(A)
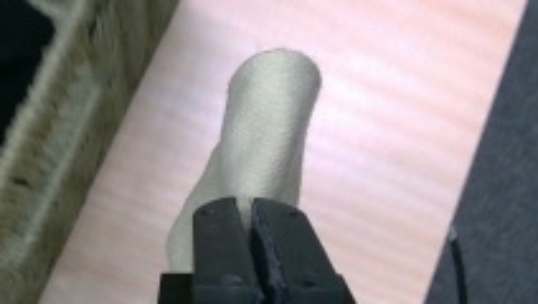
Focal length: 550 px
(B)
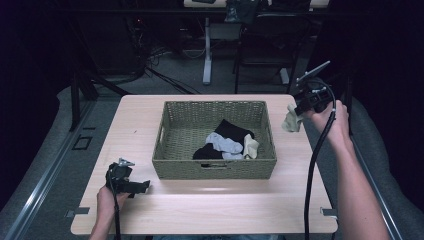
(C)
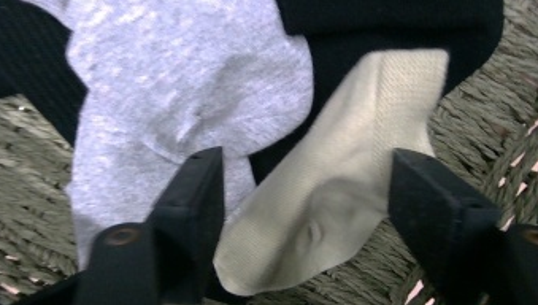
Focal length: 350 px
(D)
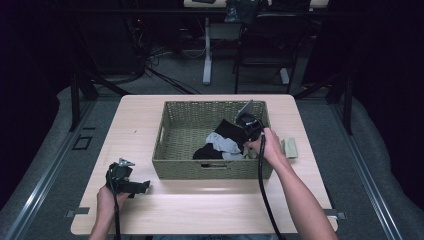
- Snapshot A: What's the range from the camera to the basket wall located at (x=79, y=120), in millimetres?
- Roughly 207mm.
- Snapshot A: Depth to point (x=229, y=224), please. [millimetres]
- Close to 105mm.
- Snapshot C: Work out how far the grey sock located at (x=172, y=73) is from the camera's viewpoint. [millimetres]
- Approximately 119mm.
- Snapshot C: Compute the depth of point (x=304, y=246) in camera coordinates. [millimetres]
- Approximately 116mm.
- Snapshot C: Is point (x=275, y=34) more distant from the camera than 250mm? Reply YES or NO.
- NO.
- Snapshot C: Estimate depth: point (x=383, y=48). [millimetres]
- Depth: 132mm.
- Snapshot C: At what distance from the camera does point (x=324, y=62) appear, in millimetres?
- I'd say 135mm.
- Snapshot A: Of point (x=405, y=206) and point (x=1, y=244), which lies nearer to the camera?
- That would be point (x=1, y=244).
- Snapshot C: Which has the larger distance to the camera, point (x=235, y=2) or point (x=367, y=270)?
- Point (x=367, y=270).
